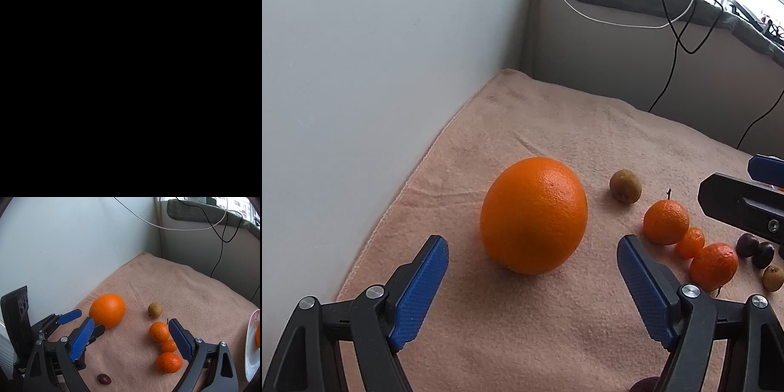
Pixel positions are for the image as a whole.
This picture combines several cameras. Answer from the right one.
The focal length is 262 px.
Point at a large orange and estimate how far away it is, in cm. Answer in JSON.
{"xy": [533, 215], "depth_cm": 13.0}
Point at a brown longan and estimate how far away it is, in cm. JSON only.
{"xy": [625, 185], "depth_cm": 20.4}
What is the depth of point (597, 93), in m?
0.478
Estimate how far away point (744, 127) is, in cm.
42.5
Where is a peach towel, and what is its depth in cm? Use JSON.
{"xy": [580, 123], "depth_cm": 28.8}
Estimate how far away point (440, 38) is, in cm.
17.1
